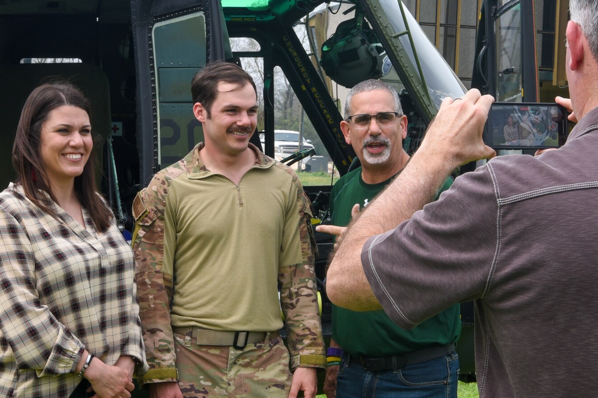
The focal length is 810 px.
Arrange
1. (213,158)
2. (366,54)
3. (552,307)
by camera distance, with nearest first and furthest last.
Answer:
(552,307) < (213,158) < (366,54)

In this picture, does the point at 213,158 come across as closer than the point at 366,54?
Yes

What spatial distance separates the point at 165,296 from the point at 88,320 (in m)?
0.28

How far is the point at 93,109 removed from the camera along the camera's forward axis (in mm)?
4331

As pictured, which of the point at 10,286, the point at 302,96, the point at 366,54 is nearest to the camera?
the point at 10,286

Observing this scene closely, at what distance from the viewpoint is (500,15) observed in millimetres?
3899

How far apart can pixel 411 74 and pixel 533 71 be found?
593mm

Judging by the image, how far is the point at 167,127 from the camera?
3.54 meters

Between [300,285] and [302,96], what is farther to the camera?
[302,96]

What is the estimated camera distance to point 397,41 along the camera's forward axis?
155 inches

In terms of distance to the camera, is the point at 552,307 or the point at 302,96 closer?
the point at 552,307

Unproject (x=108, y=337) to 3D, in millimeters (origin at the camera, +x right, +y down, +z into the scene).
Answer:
(-598, 437, 2601)

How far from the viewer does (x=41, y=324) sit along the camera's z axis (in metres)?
2.43

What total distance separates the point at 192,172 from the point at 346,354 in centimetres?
85

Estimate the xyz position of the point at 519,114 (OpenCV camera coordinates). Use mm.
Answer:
(520, -199, 1877)

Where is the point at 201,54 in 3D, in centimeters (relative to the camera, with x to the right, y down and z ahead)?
(-42, -63, 352)

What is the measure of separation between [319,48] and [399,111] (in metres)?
1.94

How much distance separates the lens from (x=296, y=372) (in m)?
2.84

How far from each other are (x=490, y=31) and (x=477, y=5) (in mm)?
17513

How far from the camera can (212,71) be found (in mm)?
2883

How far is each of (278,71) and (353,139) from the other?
2311mm

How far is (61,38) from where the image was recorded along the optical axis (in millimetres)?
5046

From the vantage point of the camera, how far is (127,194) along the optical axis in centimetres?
497
